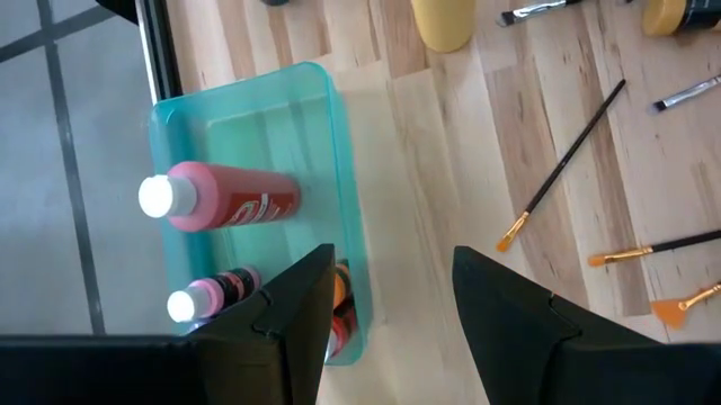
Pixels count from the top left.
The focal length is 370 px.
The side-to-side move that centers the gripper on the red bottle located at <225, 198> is 10.8 cm to the left.
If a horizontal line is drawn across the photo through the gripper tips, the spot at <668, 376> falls below it.
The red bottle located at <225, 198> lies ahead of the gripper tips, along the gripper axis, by 14.8 cm.
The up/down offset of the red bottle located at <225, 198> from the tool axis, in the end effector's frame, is 2.8 cm down.
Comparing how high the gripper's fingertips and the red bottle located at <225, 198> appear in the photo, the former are lower.
